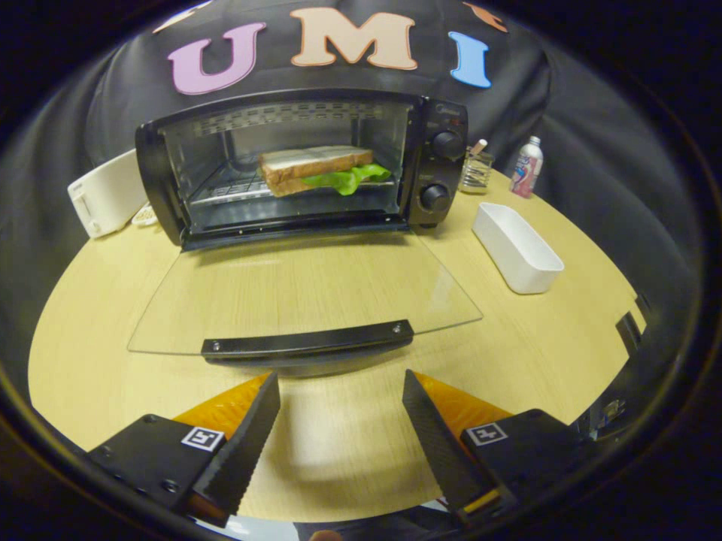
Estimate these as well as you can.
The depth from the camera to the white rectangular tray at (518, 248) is 22.0 cm.
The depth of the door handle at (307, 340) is 14.3 cm.
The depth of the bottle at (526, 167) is 44.7 cm.
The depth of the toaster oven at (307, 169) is 19.9 cm.
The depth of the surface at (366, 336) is 15.0 cm.
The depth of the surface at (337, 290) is 22.1 cm.
